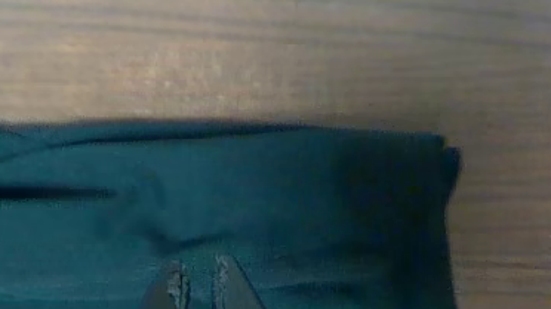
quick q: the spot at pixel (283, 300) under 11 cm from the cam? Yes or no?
No.
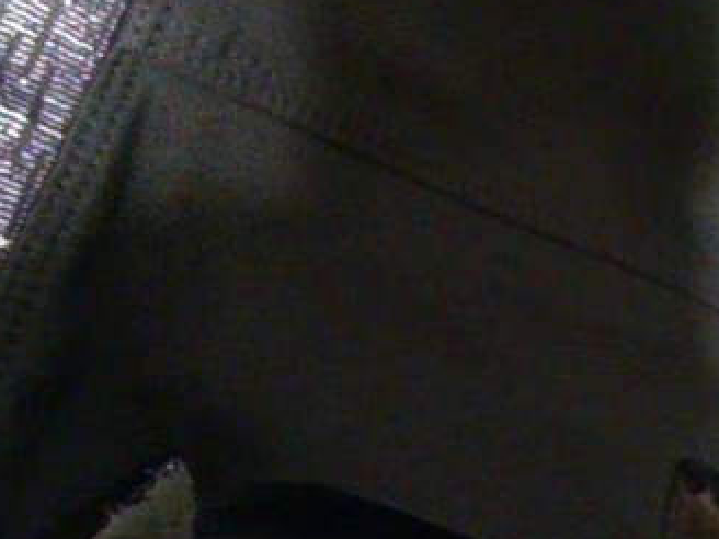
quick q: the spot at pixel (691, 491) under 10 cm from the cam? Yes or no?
Yes.
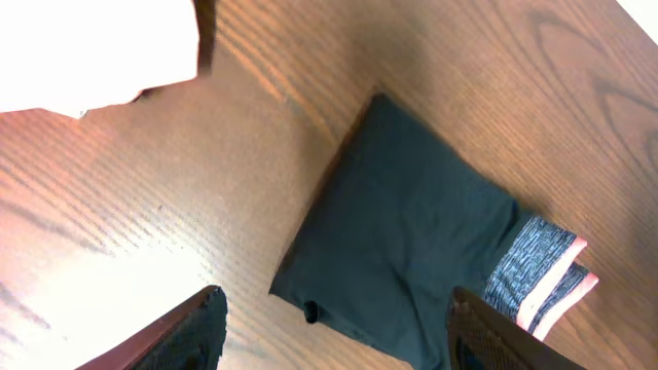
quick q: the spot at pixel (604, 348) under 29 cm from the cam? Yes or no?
No.
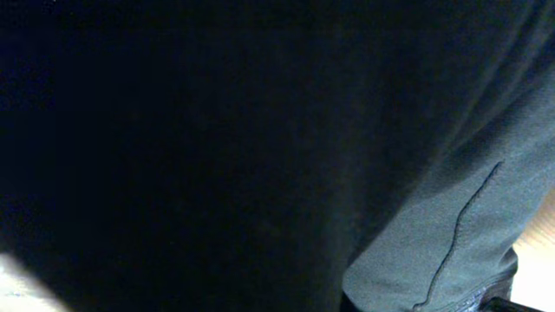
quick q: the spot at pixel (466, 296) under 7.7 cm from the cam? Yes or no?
No.
